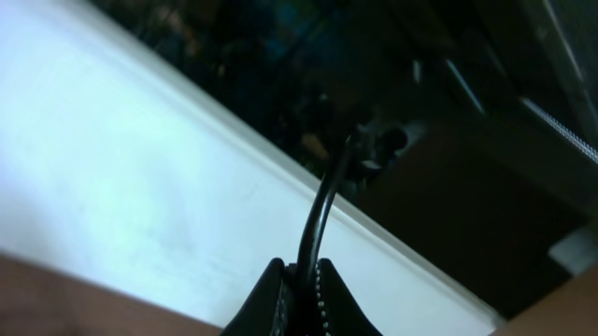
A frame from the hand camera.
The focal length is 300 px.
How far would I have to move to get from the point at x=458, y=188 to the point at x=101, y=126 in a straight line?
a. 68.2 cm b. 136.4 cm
b
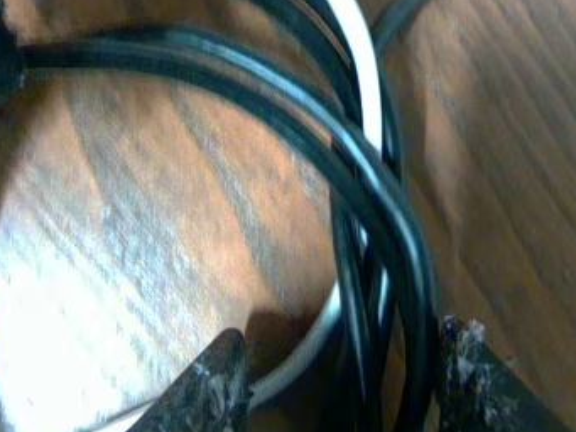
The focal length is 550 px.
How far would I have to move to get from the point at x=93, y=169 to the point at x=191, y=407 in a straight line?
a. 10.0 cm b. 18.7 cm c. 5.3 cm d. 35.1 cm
c
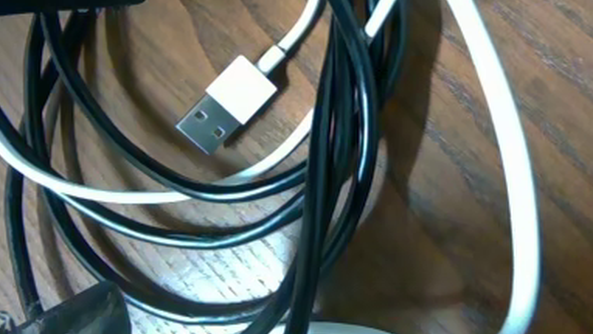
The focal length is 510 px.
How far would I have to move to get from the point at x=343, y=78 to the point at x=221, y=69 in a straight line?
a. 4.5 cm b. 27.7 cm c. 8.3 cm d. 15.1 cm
a
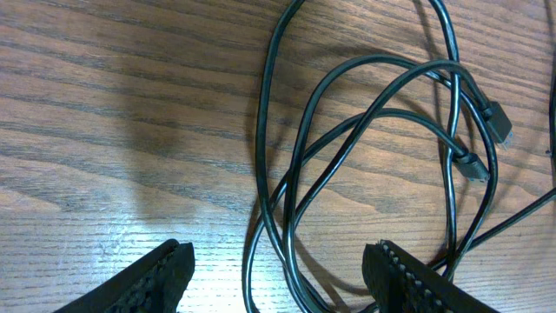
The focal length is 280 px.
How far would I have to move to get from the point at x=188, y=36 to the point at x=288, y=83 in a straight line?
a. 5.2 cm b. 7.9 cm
a
